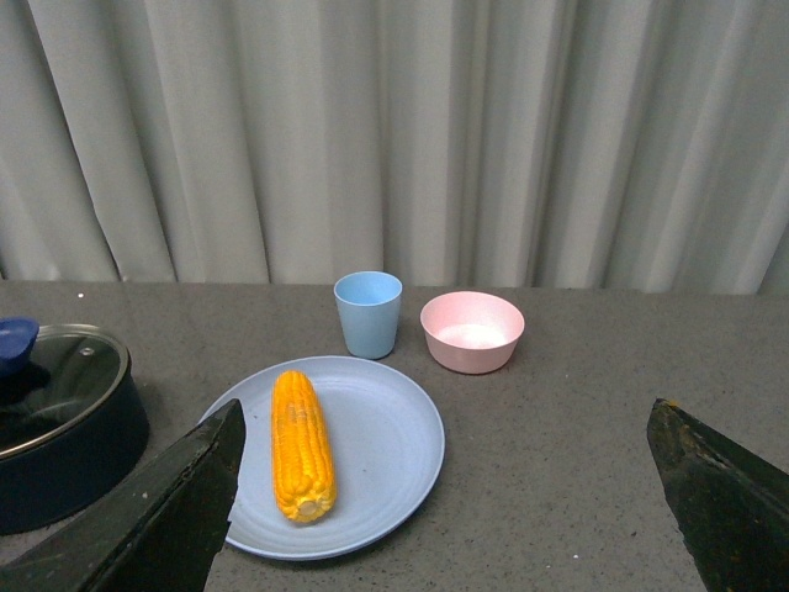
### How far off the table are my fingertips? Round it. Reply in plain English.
The tool tip's height over the table is 0.28 meters.

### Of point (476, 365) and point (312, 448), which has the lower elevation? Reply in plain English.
The one that's lower is point (476, 365).

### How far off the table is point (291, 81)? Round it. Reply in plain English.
Measured up from the table, point (291, 81) is at 0.28 meters.

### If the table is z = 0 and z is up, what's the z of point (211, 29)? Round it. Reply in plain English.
Point (211, 29) is 0.34 meters above the table.

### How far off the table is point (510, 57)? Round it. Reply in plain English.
Relative to the table, the height of point (510, 57) is 0.31 meters.

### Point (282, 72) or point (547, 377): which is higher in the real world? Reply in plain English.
Of point (282, 72) and point (547, 377), point (282, 72) is higher.

